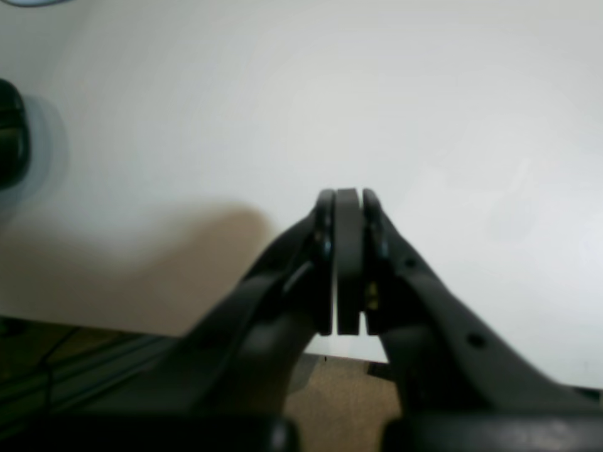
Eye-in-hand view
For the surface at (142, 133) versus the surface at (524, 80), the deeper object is the surface at (142, 133).
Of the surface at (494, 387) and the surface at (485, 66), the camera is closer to the surface at (494, 387).
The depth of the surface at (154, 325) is 7.4 inches.
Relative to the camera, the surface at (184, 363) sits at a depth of 2.3 inches.
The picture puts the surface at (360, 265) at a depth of 3.7 inches.
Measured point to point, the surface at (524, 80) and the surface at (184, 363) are 7.0 inches apart.
